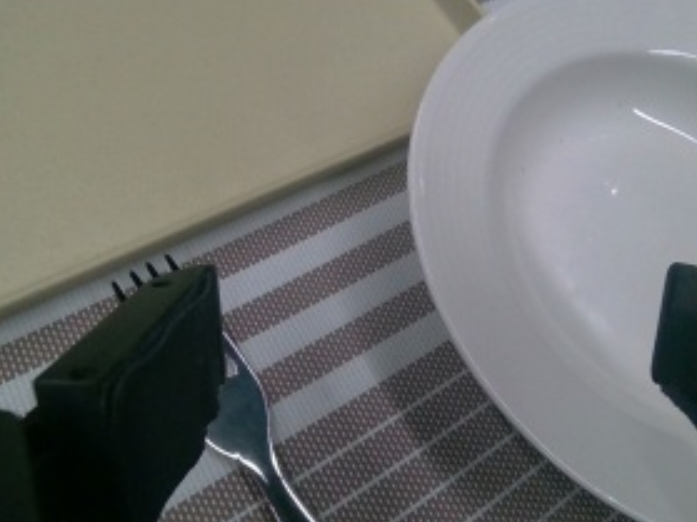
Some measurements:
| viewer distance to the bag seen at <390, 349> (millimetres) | no bag in this image |
| the spot at pixel <548, 161> distance from lens (millimetres) | 210 |
| depth to the spot at pixel <71, 126> (millimetres) | 202 |
| fork position in the image | <248, 433> |
| lens-to-plate seen at <673, 208> distance (millimetres) | 212 |
